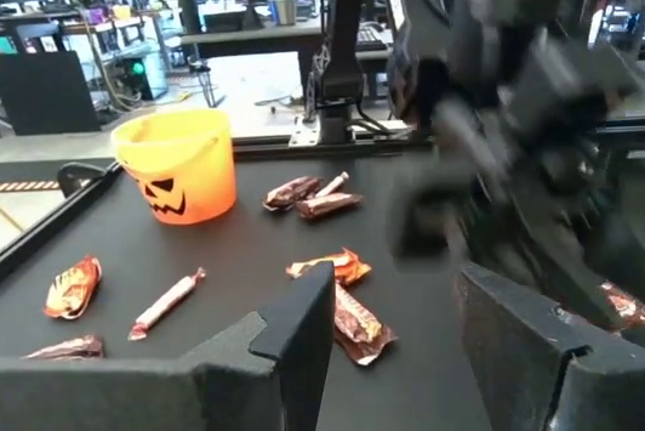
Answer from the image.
In the image, the orange-red packet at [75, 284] is, relative to the orange bucket at [172, 145], on the left.
best vertical move in the frame to get closer to the orange-red packet: down
The vertical direction in the picture that takes the orange bucket at [172, 145] to the orange-red packet is down.
